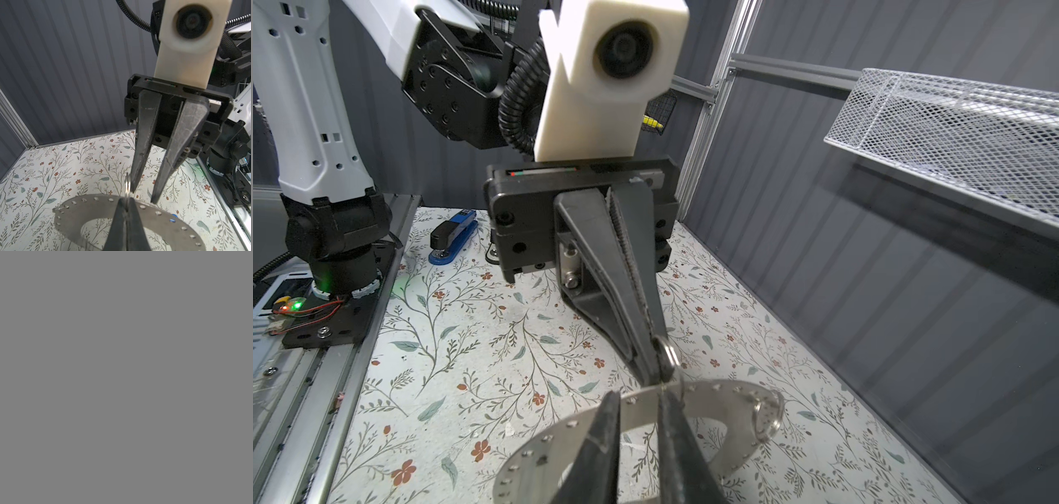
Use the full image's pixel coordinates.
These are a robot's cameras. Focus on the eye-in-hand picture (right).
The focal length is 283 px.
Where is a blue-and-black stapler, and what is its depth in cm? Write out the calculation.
Position in the image: (454, 236)
Edges: (430, 262), (468, 209)
Size in the image = √((468 − 430)² + (262 − 209)²) = 65 px
Actual size ≈ 13.1 cm
Distance = focal length × actual size ÷ size in the image = 283 × 13.1 ÷ 65 = 57.0 cm
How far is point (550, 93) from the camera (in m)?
0.111
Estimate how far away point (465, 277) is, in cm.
48.9
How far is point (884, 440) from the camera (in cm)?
44.9
